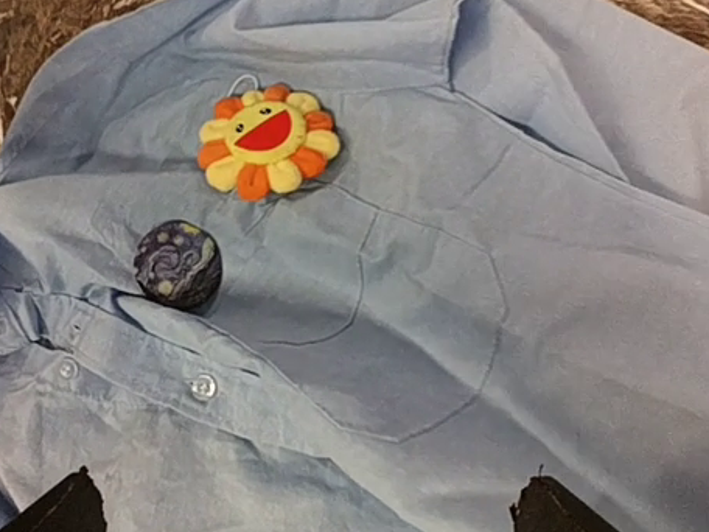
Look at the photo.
Question: To place the pocket at the brooch, would a person move it down or up in the picture? Answer in JSON.
Answer: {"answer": "up"}

Question: Could you work out how the button placket at (157, 367) must move to reach the pocket at (419, 318), in terms of the camera's left/right, up/down and forward/back? Give it in millimetres. Use signs: + is left and down and forward. Answer in JSON.
Answer: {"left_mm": -114, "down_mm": -27, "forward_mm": -20}

Question: Can you confirm whether the brooch is narrower than 160 mm? Answer in JSON.
Answer: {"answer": true}

Question: Which horizontal direction does the brooch take toward the pocket in this image, right or left? Answer in JSON.
Answer: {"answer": "right"}

